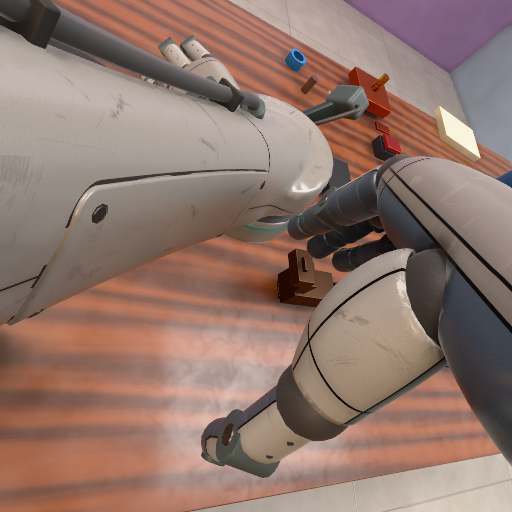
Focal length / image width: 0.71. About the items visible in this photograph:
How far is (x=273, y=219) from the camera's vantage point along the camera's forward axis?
226 millimetres

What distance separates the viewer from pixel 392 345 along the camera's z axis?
0.078 metres

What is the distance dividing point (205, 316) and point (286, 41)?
2.940 feet

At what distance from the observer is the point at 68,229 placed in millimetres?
67

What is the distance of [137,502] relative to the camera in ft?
1.544

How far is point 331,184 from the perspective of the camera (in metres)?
0.892

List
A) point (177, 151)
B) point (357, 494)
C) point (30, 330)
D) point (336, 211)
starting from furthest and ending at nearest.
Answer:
point (357, 494)
point (30, 330)
point (336, 211)
point (177, 151)

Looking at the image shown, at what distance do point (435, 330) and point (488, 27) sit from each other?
488.2 cm

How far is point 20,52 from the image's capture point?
63 mm

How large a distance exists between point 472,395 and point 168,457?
21.17 inches

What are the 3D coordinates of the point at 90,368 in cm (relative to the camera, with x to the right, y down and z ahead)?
(-22.5, 15.3, 50.0)

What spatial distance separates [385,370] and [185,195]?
0.067 meters

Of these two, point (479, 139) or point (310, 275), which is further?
point (479, 139)

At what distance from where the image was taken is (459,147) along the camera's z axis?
1449 mm

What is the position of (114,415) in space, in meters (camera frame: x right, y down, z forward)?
(-0.190, 0.214, 0.494)

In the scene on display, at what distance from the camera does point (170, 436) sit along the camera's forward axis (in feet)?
1.706

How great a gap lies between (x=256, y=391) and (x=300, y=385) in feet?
1.820

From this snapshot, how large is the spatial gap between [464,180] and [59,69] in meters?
0.091

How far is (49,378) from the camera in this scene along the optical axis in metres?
0.471

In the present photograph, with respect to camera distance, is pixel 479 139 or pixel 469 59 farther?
pixel 469 59

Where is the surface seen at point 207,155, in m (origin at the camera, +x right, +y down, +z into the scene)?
(-0.015, -0.030, 0.111)

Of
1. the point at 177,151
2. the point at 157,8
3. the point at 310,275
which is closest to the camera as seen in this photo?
the point at 177,151

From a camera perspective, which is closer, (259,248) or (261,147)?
(261,147)
